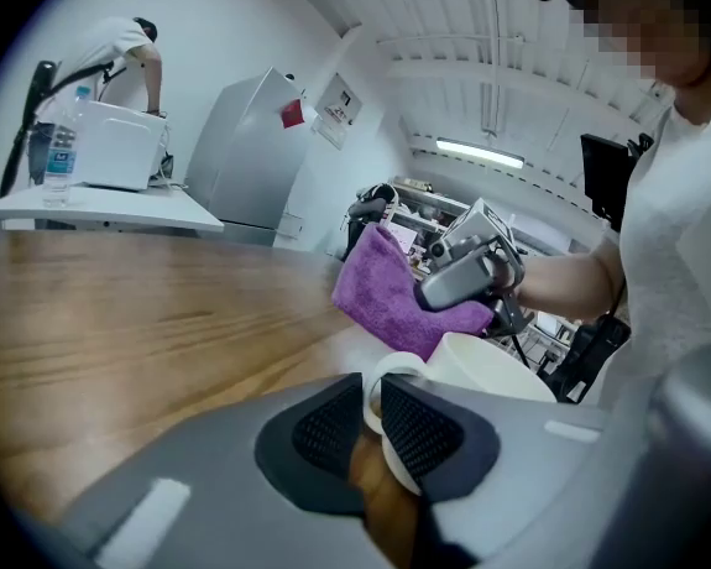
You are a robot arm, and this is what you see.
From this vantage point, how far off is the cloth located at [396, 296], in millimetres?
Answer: Its depth is about 122 millimetres.
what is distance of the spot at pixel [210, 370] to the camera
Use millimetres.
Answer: Estimated at 117 millimetres.
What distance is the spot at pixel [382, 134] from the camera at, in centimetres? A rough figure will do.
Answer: I'd estimate 213 centimetres.
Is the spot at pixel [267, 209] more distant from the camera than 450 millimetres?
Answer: yep
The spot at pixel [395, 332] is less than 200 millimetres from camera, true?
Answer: yep
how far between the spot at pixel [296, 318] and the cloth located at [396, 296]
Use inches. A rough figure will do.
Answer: Roughly 6 inches in a straight line.
